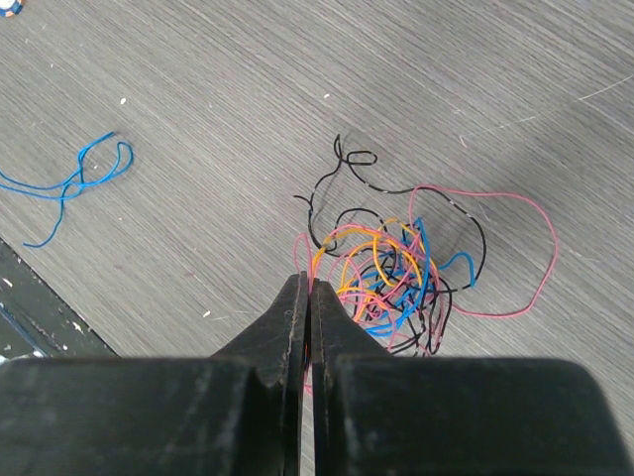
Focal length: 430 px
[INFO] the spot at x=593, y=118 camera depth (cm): 25
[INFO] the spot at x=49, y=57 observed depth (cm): 37
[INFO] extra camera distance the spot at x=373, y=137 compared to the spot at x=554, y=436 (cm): 26
